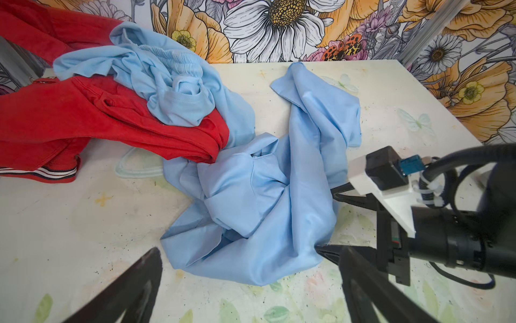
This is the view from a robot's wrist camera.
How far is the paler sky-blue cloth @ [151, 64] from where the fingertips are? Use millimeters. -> about 304 mm
